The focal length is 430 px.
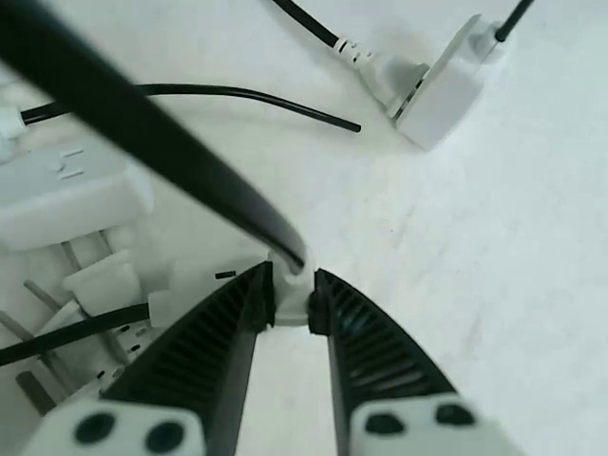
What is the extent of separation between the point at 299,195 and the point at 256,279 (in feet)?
0.193

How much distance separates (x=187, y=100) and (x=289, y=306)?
10.3 cm

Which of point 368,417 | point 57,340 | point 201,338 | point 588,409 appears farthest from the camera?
point 588,409

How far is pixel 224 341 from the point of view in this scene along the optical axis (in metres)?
0.100

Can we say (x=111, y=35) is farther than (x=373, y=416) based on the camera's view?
Yes

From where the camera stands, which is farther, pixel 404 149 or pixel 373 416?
pixel 404 149

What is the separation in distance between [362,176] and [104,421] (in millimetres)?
133

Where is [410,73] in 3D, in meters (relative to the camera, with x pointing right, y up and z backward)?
(0.047, 0.063, -0.182)

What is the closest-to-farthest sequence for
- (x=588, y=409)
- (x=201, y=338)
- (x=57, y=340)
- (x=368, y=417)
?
(x=368, y=417)
(x=201, y=338)
(x=57, y=340)
(x=588, y=409)

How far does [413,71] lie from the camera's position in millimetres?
182

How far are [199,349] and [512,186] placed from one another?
152 millimetres

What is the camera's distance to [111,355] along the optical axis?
5.81 inches

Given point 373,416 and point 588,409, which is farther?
point 588,409

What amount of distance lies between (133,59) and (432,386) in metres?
0.171

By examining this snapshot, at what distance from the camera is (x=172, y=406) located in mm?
80

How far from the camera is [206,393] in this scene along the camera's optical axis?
84 millimetres

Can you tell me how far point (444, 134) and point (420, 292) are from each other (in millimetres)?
63

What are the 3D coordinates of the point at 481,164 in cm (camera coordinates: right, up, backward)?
(7.9, 2.5, -18.8)

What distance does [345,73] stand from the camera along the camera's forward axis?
192 mm

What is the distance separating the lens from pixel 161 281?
0.159m

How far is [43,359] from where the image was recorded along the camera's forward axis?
0.474 feet

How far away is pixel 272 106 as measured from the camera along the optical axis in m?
0.185

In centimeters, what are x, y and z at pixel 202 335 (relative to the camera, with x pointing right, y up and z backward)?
(-2.2, -2.6, -10.1)
